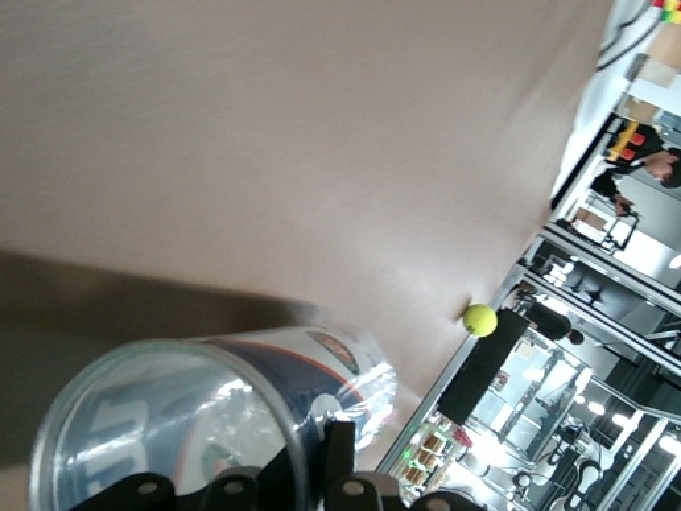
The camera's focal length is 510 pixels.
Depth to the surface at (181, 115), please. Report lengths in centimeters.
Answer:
about 14.5 cm
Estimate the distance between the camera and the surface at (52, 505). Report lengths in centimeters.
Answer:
about 14.1 cm
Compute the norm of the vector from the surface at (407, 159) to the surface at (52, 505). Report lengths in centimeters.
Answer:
about 24.1 cm
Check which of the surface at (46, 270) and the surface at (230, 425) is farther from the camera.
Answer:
the surface at (230, 425)
